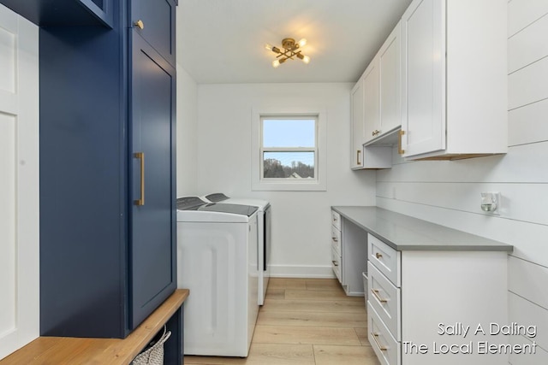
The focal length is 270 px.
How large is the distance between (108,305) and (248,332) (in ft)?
3.37

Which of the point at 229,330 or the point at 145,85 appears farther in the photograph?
the point at 229,330

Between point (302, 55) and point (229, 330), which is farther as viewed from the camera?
point (302, 55)

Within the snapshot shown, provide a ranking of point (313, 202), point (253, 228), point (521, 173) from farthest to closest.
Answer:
1. point (313, 202)
2. point (253, 228)
3. point (521, 173)

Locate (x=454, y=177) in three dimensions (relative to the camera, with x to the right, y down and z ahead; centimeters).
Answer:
(116, -3, 174)

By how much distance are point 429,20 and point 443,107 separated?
1.61ft

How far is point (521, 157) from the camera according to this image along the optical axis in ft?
4.05

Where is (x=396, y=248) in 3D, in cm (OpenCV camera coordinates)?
(58, 31, 129)

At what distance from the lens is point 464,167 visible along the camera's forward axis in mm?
1642

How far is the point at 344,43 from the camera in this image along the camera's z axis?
7.52 ft

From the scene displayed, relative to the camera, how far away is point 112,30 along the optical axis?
100 centimetres

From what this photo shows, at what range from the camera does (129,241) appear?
1.05 meters

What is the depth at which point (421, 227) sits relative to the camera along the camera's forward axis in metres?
1.77

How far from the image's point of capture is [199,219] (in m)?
1.71

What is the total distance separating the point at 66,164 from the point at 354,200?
2.81 metres

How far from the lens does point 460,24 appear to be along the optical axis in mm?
1299

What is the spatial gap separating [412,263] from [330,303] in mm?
1467

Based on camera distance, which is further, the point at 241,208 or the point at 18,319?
the point at 241,208

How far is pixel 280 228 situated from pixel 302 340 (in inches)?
55.9

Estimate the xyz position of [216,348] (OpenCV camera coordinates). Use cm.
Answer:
(-37, 106, 174)

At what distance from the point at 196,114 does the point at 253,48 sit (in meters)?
1.19

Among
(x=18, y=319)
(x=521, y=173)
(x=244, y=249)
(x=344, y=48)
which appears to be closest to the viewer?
(x=18, y=319)

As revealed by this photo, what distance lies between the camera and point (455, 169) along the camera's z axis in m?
1.73
